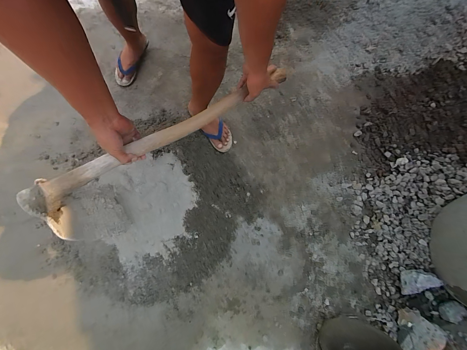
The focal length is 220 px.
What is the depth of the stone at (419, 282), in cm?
79.9
